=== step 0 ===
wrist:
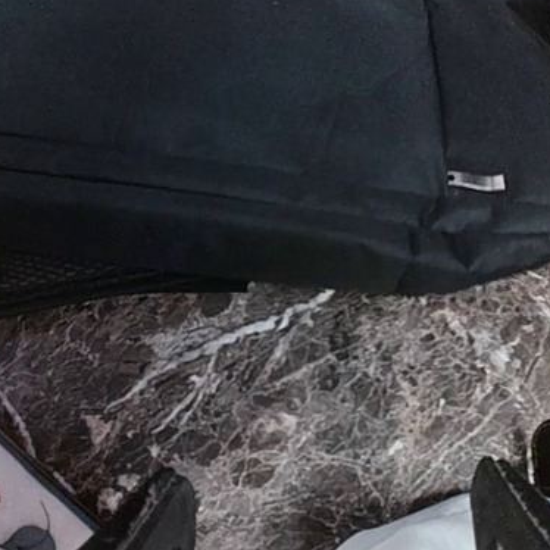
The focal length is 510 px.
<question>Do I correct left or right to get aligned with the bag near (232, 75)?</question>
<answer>Left</answer>
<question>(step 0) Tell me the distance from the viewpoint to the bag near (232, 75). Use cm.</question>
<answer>Approximately 21 cm</answer>
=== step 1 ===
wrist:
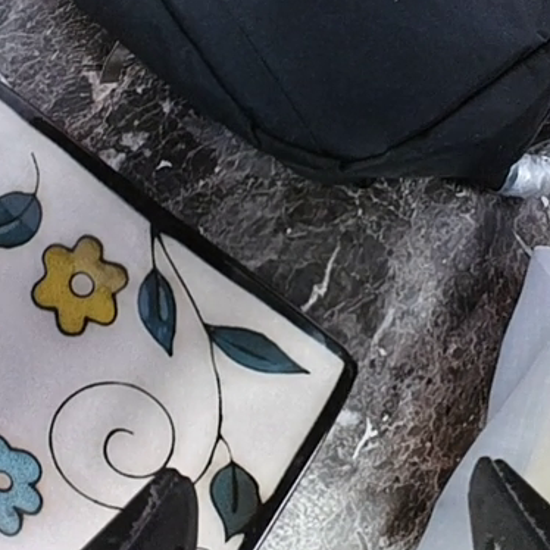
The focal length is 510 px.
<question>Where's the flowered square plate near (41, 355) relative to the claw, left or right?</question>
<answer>Left</answer>
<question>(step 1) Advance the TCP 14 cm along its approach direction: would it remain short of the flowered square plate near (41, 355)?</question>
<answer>No</answer>
